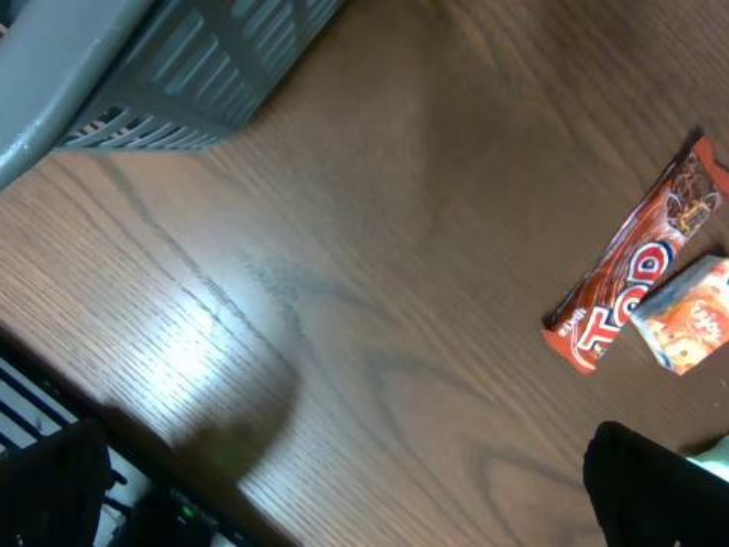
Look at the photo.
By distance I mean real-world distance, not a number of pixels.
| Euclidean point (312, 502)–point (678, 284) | 316mm. |
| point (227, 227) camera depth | 358mm. |
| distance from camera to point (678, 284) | 354mm. |
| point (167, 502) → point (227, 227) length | 205mm. |
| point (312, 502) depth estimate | 385mm. |
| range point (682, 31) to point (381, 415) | 352mm. |
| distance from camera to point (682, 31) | 354mm. |
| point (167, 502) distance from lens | 351mm. |
